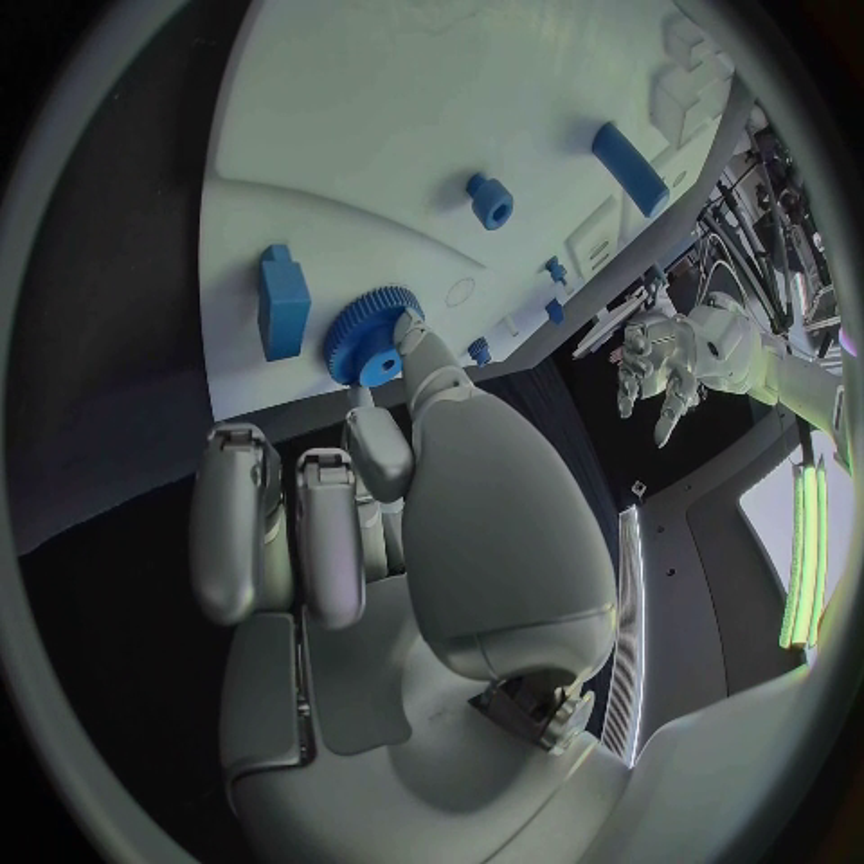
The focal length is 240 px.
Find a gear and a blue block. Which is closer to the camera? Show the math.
Gear: at (373, 335), depth ≈ 11.4 cm
Blue block: at (283, 299), depth ≈ 5.6 cm
Depths: 5.6 < 11.4
Answer: blue block
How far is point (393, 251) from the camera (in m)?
0.094
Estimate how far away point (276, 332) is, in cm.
6.1
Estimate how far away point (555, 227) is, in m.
0.131
